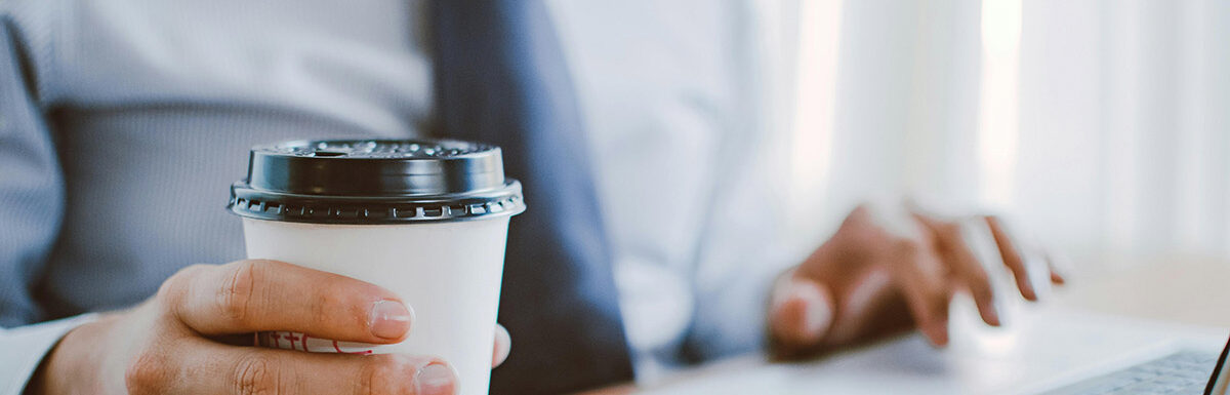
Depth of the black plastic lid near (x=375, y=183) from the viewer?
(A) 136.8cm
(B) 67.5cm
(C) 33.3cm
C

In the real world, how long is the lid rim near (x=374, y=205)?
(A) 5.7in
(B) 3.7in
B

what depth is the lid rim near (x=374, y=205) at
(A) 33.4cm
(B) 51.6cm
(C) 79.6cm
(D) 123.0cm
A

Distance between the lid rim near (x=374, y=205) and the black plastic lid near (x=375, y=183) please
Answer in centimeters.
0.7cm.

